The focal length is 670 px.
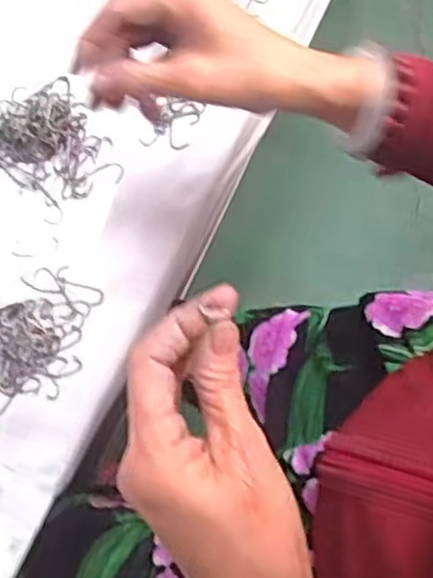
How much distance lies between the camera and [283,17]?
52.5cm

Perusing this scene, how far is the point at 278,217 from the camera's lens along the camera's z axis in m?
1.297

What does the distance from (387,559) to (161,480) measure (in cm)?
18.8

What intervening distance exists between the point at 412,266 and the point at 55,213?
3.258ft

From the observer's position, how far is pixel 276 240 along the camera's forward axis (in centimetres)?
131.8

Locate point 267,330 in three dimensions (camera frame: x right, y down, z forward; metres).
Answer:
(0.048, 0.036, 0.697)

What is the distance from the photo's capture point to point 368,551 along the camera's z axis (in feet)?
1.357

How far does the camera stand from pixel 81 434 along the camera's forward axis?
1.464 feet

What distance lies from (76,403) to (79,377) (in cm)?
1.6

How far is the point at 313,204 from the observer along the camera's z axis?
1284mm

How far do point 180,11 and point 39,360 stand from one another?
243mm

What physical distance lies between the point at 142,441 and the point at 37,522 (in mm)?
197

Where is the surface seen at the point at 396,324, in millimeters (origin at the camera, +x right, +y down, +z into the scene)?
(135, 22, 544)

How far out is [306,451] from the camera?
56.7cm

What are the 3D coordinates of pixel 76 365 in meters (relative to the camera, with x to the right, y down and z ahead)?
(-0.091, 0.046, 0.451)

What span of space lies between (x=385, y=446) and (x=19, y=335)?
0.231 metres

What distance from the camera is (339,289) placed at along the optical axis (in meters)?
1.359

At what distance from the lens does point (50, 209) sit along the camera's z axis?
18.55 inches
